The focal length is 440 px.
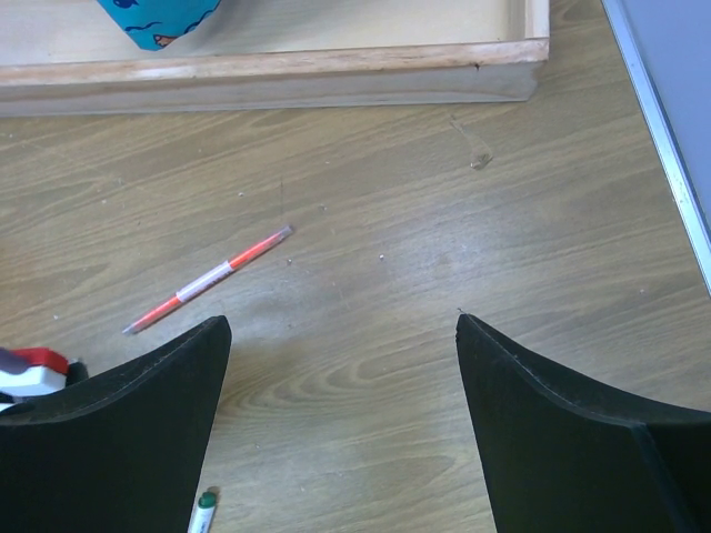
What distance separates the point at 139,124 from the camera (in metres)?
0.366

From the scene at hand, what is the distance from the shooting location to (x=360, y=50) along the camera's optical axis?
0.952 feet

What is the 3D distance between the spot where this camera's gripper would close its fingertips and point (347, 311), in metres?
0.178

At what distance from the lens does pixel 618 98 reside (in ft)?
1.038

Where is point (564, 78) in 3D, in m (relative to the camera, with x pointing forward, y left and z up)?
(0.323, -0.154, 0.143)

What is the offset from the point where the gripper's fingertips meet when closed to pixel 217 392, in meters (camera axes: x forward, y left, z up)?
(-0.011, 0.039, -0.020)

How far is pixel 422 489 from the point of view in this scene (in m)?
0.306

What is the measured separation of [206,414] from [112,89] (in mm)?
303

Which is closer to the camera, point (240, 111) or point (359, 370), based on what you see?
point (359, 370)

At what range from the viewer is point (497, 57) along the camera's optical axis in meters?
0.277

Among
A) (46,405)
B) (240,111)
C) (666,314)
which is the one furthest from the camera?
(240,111)

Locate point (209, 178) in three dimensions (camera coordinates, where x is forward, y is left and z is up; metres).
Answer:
(0.352, 0.121, 0.073)

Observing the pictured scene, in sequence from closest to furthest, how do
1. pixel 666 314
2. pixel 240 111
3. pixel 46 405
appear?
pixel 46 405 → pixel 666 314 → pixel 240 111

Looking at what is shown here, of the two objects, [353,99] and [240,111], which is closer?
[353,99]

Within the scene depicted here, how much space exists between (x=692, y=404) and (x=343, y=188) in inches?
11.22

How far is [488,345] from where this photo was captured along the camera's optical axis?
113mm

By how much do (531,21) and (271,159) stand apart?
20.6 centimetres

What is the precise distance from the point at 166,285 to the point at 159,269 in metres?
0.015

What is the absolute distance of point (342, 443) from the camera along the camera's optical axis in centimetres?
31.7

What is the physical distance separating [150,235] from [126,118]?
0.107 meters

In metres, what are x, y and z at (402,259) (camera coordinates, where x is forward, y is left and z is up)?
(0.325, -0.033, 0.007)

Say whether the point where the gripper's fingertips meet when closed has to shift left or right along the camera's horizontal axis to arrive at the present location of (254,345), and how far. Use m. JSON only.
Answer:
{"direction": "left", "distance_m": 0.073}

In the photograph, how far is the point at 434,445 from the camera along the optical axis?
30.8 centimetres

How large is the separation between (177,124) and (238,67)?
9.2cm

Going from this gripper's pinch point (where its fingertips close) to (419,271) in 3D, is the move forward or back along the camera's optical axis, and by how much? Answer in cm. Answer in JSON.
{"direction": "forward", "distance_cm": 17.3}

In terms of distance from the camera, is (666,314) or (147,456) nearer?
(147,456)

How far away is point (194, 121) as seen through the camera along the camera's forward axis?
35.9 centimetres
